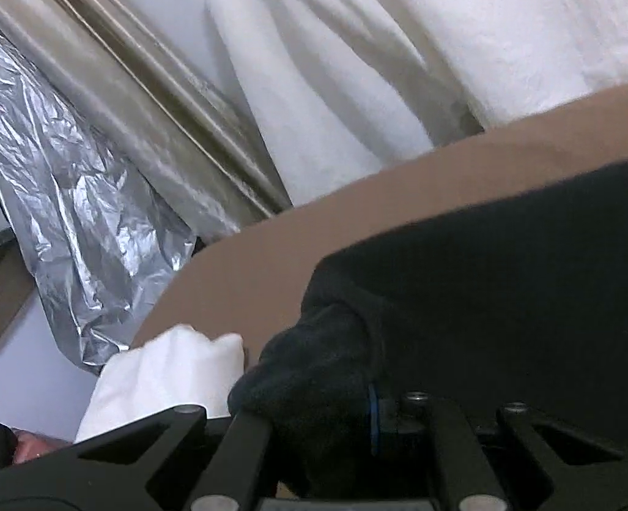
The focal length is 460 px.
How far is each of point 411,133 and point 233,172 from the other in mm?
595

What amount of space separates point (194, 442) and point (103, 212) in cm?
105.1

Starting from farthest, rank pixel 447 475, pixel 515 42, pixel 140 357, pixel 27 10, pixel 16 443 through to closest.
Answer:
pixel 27 10 > pixel 16 443 > pixel 515 42 > pixel 140 357 > pixel 447 475

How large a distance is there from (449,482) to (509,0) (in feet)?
1.926

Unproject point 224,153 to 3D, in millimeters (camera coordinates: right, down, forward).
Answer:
(-238, -270, 1172)

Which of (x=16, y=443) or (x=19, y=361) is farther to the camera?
(x=19, y=361)

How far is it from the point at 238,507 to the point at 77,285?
1.039 m

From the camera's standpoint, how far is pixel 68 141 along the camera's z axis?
0.964 metres

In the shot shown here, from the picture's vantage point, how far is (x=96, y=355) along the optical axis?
3.065ft

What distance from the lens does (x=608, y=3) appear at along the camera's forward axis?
1.385ft

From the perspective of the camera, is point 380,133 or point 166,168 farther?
point 166,168

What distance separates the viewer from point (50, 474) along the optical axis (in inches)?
2.44

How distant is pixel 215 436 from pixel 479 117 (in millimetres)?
580

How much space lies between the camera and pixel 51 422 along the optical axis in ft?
2.925

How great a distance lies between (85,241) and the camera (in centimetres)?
97.7

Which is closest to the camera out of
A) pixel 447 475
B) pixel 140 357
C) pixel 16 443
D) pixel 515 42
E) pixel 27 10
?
pixel 447 475

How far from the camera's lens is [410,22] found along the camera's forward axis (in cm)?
54.7

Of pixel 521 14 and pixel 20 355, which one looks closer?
pixel 521 14

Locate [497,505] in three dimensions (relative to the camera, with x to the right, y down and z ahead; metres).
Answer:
(0.027, 0.037, 0.057)

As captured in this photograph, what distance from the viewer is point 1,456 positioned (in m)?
0.597

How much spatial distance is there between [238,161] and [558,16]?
87.0cm

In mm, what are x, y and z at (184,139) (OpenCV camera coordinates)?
(-329, -295, 1100)

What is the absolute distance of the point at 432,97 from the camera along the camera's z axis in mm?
638
